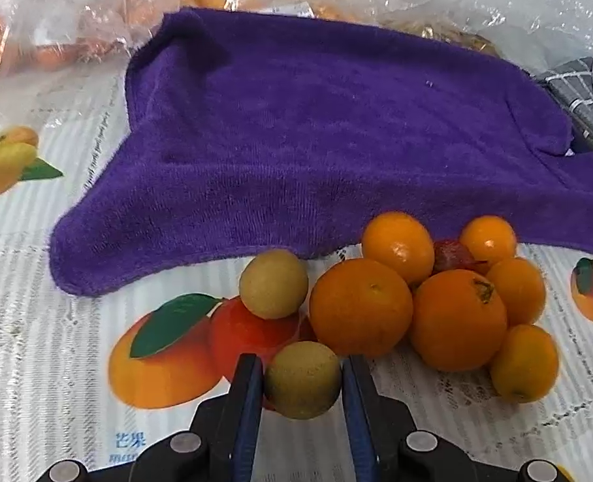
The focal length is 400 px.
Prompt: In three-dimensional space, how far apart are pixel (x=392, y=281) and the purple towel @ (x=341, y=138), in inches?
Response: About 4.8 in.

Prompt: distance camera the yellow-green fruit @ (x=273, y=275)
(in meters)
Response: That's 0.151 m.

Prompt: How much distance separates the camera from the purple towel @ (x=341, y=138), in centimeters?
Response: The purple towel @ (x=341, y=138) sits about 24.2 cm away.

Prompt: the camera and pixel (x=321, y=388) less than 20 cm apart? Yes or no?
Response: yes

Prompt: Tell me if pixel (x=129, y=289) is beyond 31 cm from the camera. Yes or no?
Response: no

